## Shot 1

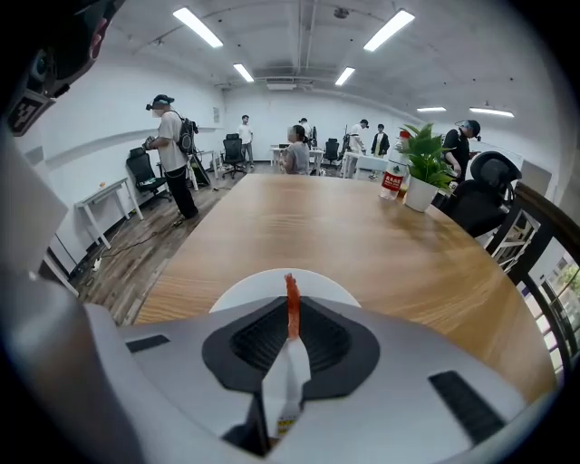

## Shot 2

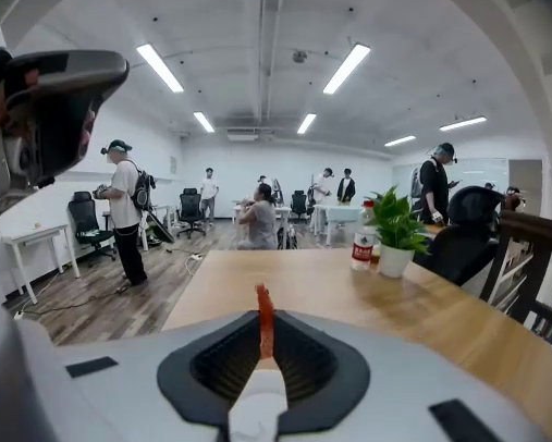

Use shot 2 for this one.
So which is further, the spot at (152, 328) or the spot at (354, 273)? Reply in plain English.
Given the spot at (152, 328) and the spot at (354, 273), the farther one from the lens is the spot at (152, 328).

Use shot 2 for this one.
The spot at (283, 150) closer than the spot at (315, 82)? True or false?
false

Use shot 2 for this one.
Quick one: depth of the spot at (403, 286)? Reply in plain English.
In camera coordinates, the spot at (403, 286) has a depth of 43.2 cm.

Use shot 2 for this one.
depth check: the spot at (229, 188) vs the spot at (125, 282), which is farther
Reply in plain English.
Between the spot at (229, 188) and the spot at (125, 282), the greater distance from the camera belongs to the spot at (229, 188).

